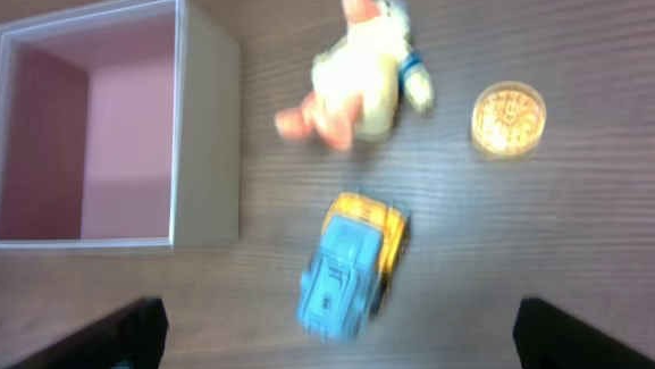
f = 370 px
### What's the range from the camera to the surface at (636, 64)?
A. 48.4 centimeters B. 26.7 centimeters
B

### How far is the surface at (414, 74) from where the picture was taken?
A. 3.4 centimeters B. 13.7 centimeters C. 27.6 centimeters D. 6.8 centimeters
C

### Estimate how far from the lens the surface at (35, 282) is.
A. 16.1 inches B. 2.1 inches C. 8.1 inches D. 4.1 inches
A

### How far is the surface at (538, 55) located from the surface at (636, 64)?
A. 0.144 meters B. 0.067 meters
B

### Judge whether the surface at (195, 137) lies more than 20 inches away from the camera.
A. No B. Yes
A

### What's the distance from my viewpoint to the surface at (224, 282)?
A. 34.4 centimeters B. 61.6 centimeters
A

